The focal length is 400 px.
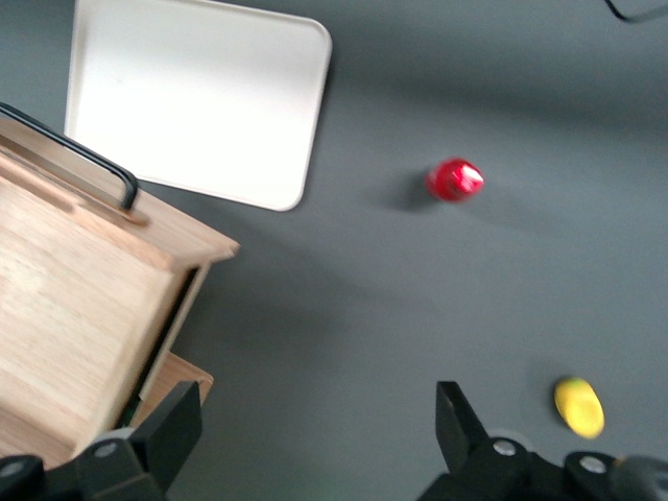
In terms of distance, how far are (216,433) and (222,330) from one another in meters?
0.183

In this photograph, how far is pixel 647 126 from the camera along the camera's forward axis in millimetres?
540

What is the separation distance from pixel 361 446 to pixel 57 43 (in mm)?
785

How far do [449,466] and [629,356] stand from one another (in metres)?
0.617

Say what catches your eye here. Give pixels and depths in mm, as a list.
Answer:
- open drawer (74, 303): 430 mm

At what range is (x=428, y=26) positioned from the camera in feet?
1.803

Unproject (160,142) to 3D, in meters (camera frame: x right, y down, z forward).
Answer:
(-0.272, -0.166, 0.610)

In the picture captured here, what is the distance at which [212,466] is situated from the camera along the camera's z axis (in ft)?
2.238

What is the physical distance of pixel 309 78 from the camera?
0.574m

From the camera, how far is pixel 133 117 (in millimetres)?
609

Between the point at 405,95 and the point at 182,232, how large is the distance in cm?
36.3

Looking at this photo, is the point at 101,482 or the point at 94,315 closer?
the point at 101,482

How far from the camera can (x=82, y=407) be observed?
44.3 centimetres

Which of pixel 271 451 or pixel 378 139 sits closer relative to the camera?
pixel 378 139

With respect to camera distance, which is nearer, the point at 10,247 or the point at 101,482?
the point at 101,482

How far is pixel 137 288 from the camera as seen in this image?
42.2cm

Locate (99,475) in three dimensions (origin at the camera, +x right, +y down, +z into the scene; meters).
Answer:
(-0.052, 0.049, 0.087)

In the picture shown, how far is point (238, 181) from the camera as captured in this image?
605 mm
